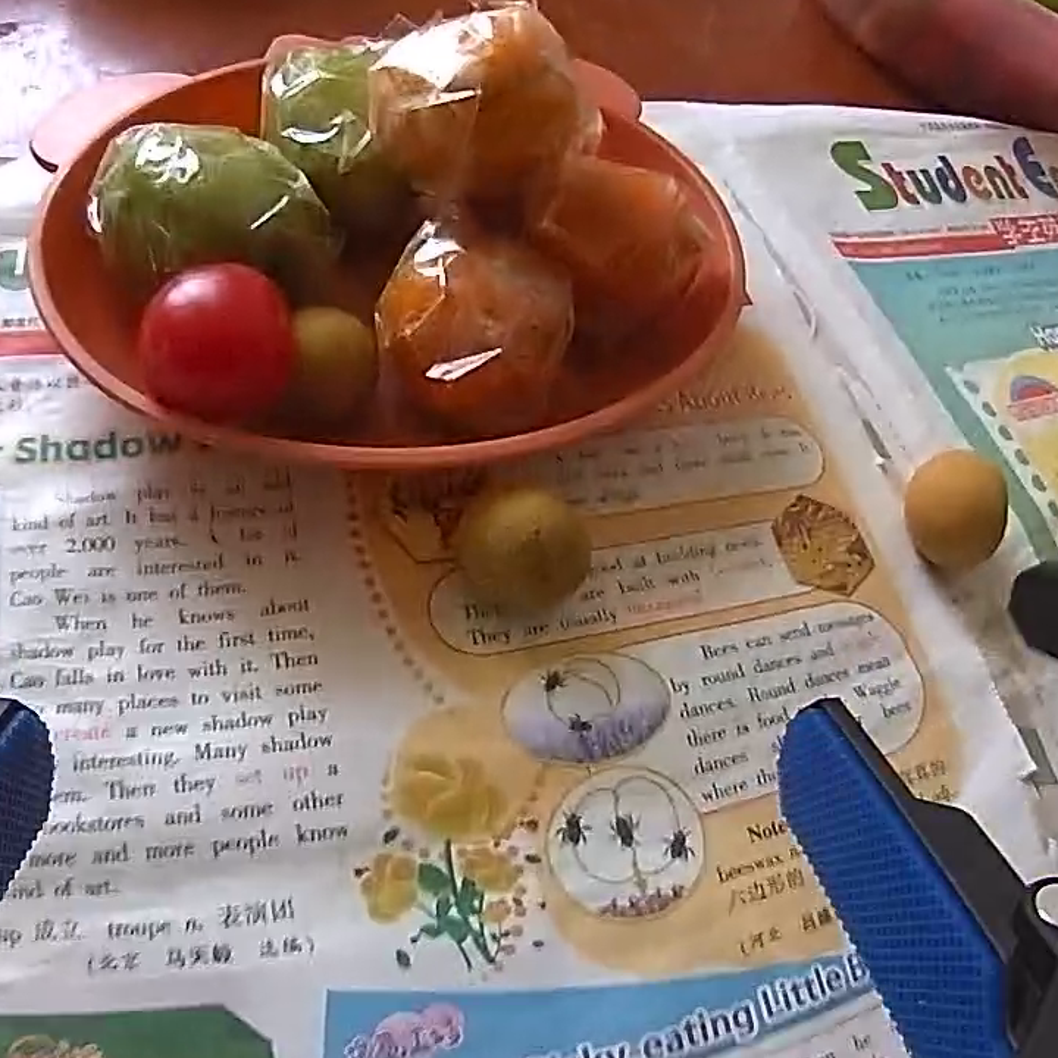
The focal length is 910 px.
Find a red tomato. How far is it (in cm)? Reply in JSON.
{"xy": [210, 341], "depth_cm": 14.6}
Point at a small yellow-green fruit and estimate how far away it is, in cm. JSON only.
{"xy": [954, 501], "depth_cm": 16.6}
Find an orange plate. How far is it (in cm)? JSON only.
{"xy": [81, 301], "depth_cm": 16.9}
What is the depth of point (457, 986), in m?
0.12
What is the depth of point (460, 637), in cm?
15.9
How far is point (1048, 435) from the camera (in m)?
0.21
